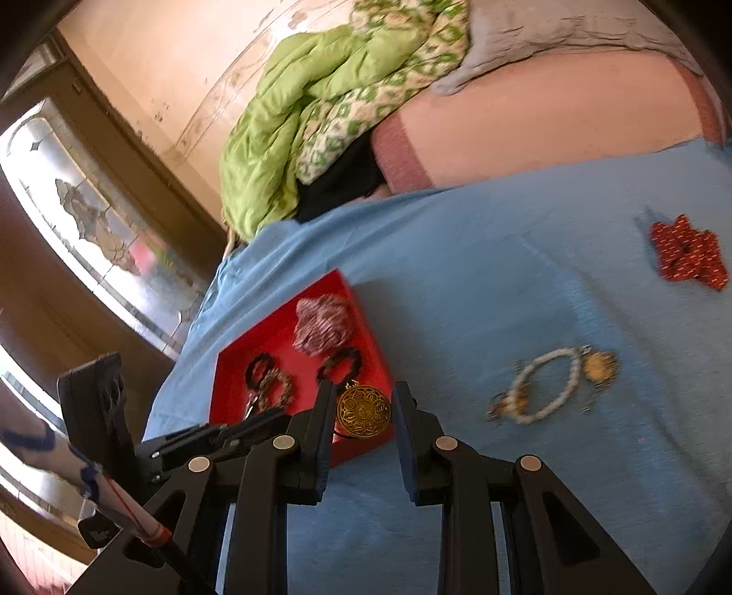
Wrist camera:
Operator: Tell me the distance between the camera and point x=547, y=379.
Robot: 6.8 inches.
Operator: Tell me the distance between the camera and point x=270, y=190.
Robot: 23.6 inches.
Operator: Tell me the distance between the camera and the gold medallion @ x=363, y=412.
Robot: 4.6 inches.
Operator: Tell me the distance between the camera and point x=353, y=476.
Robot: 8.2 inches.
Operator: Tell me the distance between the camera and point x=360, y=376.
Robot: 10.9 inches.
Operator: Tell me the distance between the camera and point x=294, y=156.
Robot: 23.0 inches.
Operator: Okay, point x=214, y=160 versus point x=411, y=478: which one's closer to the camera?
Robot: Point x=411, y=478.
